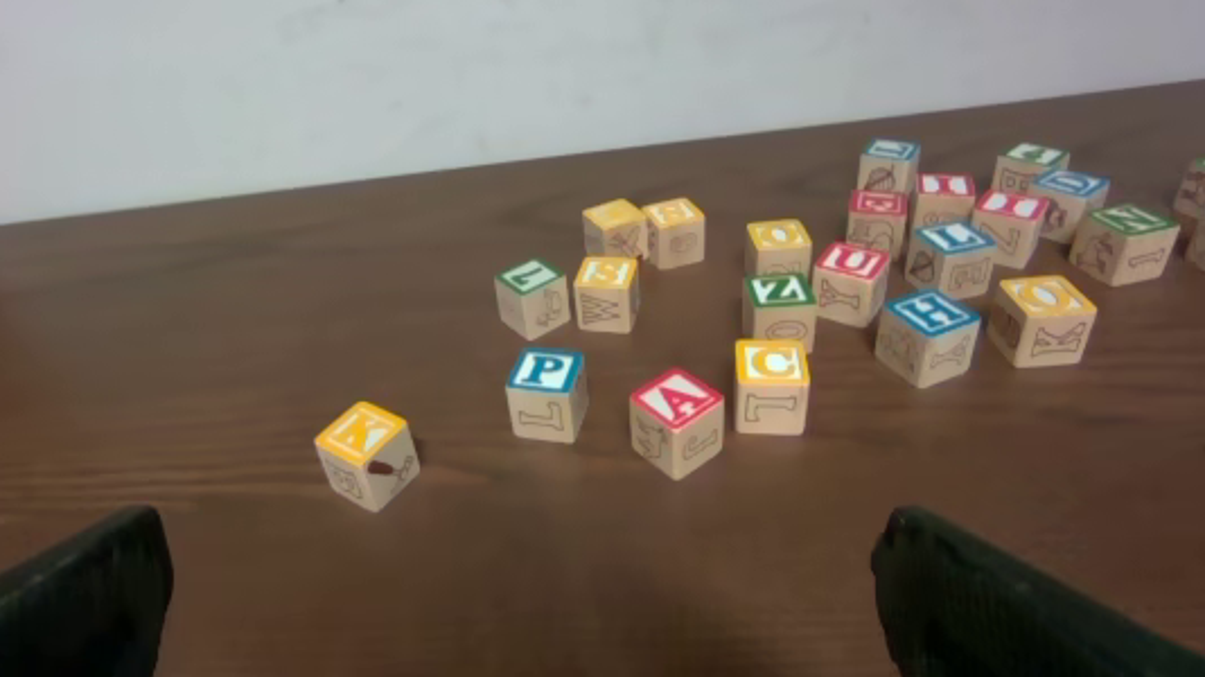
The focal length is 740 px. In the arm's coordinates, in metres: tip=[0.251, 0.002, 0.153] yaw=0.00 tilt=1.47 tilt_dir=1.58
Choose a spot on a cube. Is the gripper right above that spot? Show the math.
Cube: at (362, 445)
Where the gripper would land: below the picture
Error right in the picture ≈ -0.079 m
Error up in the picture ≈ 0.164 m
Picture right, in the arm's axes = (cos(yaw), sin(yaw)) = (cos(0.00), sin(0.00)) = (1.000, 0.000)
Picture up, in the arm's axes = (-sin(yaw), cos(yaw)) = (0.000, 1.000)
Move = error right * picture right + error up * picture up = -0.079 * (1.000, 0.000) + 0.164 * (0.000, 1.000) = (-0.079, 0.164) m
Target = tip + move = (0.251, 0.002) + (-0.079, 0.164) = (0.172, 0.166) m
Length of the move = sqrt((-0.079)^2 + 0.164^2) = 0.182 m
Lined up (within 0.02 m)? 0.182 >= 0.02, so no
